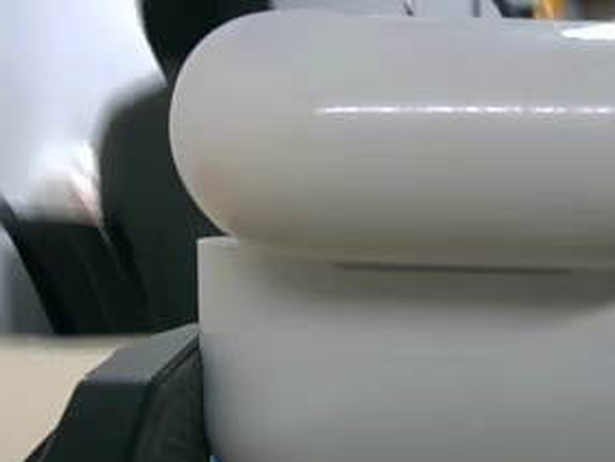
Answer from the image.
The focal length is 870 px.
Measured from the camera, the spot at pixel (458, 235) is 7.7 cm away.
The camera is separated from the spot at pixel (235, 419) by 8.9 cm.
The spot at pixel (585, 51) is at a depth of 7.7 cm.
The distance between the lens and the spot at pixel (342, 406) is 8.6 cm.
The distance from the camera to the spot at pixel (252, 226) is 8.1 cm.
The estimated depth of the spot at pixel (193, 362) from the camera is 9.0 cm.
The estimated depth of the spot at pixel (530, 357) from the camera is 8.2 cm.
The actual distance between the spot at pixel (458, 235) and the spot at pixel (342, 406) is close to 2.2 cm.
